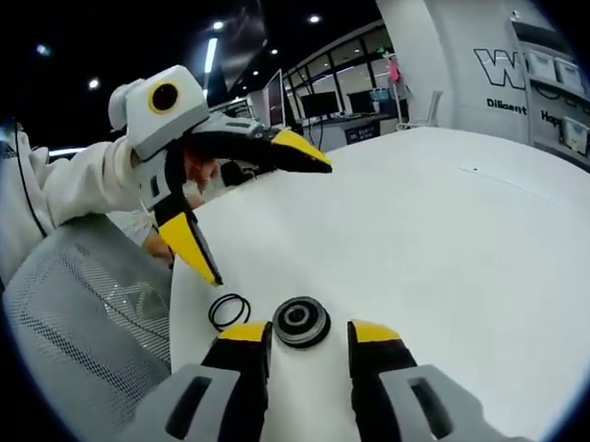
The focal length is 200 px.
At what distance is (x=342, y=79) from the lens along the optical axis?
133.62 inches

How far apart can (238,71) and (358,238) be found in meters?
0.847

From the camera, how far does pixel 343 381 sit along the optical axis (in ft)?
0.327

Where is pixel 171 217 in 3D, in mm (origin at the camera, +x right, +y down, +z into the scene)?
(-80, -3, 114)

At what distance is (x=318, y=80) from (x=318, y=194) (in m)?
4.833

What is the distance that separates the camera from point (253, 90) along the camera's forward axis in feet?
14.661

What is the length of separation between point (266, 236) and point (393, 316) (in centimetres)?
20.5

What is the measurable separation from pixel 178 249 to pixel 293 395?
12.0 centimetres

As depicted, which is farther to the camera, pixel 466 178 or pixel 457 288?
pixel 466 178

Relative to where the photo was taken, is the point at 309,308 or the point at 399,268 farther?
the point at 399,268

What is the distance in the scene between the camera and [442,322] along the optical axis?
10.8cm

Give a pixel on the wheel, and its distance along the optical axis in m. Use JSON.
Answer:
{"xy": [302, 323], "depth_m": 0.130}

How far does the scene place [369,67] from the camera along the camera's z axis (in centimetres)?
272.8

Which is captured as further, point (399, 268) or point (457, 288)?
point (399, 268)

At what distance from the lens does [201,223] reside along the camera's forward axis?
41.7 centimetres

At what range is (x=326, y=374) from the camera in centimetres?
10.8

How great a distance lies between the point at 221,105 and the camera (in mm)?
4412

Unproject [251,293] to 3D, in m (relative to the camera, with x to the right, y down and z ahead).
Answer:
(-0.045, 0.075, 0.198)
